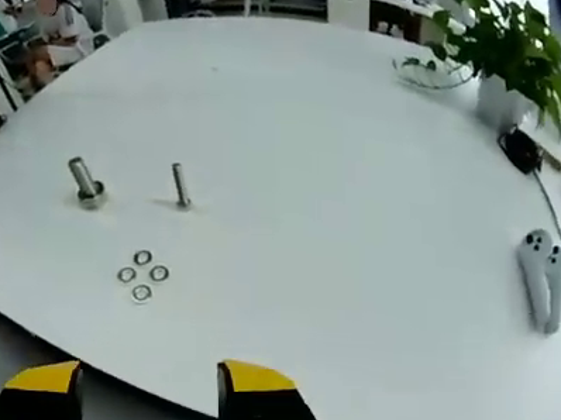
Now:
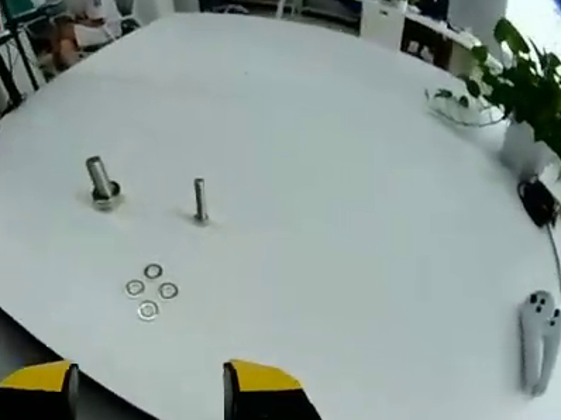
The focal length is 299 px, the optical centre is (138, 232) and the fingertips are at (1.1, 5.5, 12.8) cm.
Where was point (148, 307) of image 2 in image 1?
[141, 291]
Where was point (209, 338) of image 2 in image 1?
[202, 317]
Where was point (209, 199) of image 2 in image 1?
[189, 184]
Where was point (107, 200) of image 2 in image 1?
[93, 199]
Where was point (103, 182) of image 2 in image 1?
[87, 182]
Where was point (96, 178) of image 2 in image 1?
[80, 178]
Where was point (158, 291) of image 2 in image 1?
[149, 275]
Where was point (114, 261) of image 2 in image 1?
[104, 254]
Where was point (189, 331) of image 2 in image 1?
[183, 310]
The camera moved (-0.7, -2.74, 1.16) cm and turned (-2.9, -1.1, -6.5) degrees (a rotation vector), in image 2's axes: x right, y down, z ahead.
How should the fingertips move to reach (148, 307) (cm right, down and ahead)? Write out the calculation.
In image 1: (141, 291)
Lens distortion: small
Without the rotation = (141, 291) rotated by (2.9, 1.1, 6.5) degrees = (141, 276)
Shift in y = 276 - 307 = -31 px
Pixels from centre = 276 - 232 = 44 px
Depth = (focal length × move down - pixels from centre × move ahead) / shift = (299 × (-2.74) - 44 × 1.16) / (-31) = (-819.26 - 51.04) / (-31) = -870.3 / (-31) = 28.1 cm
Right of the camera ≈ 1.0 cm
Down from the camera ≈ 7.2 cm
Offset = (right, down, depth) - fingertips = (1.0, 7.2, 28.1) - (1.1, 5.5, 12.8) = (-0.1, 1.7, 15.3) cm
Between the fingers? no
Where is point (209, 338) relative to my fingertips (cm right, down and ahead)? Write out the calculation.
In image 1: (202, 317)
Lens distortion: too large to triangulate
Depth by eye ≈ 24.5 cm
Right of the camera ≈ 6.2 cm
Down from the camera ≈ 9.3 cm
Offset = (right, down, depth) - fingertips = (6.2, 9.3, 24.5) - (1.1, 5.5, 12.8) = (5.1, 3.8, 11.7) cm
Between the fingers? no
